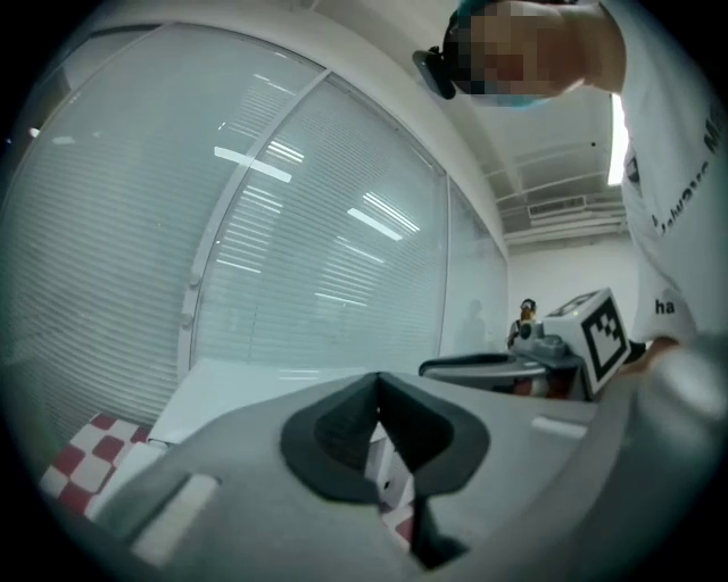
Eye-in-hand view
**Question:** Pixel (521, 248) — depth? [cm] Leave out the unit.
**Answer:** 273.7

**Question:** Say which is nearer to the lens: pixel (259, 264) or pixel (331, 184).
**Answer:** pixel (259, 264)

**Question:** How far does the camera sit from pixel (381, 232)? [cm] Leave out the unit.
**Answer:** 79.1

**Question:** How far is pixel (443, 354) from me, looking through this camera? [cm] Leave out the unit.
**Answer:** 111.6

